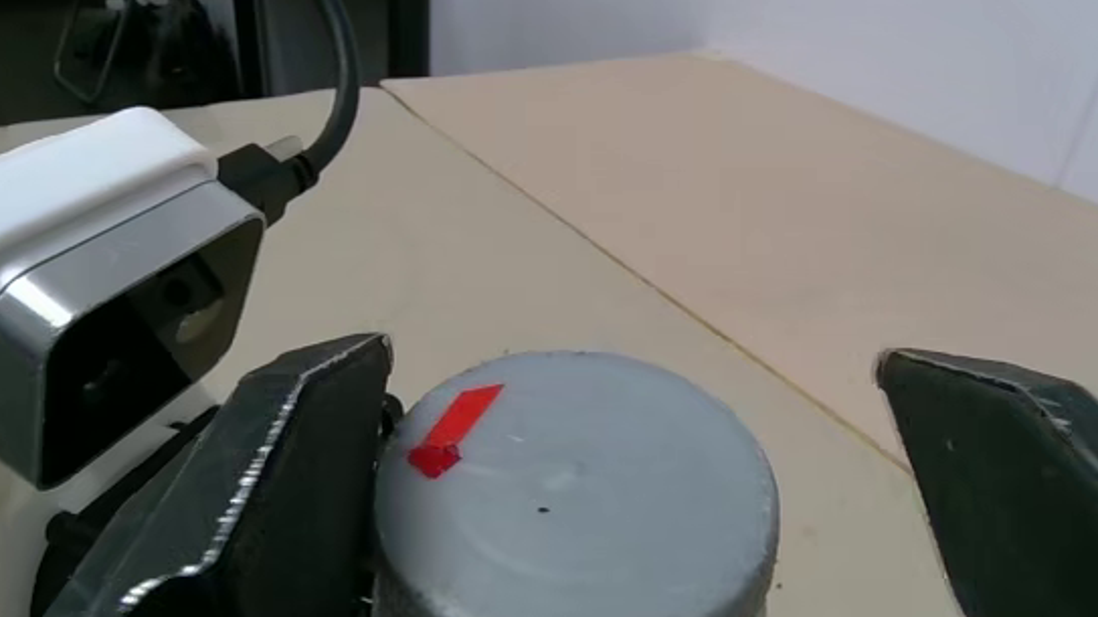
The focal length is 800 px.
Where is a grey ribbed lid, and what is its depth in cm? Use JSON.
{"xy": [567, 510], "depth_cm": 8.5}
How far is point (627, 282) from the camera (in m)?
0.431
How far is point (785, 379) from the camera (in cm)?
36.7
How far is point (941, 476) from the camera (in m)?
0.087
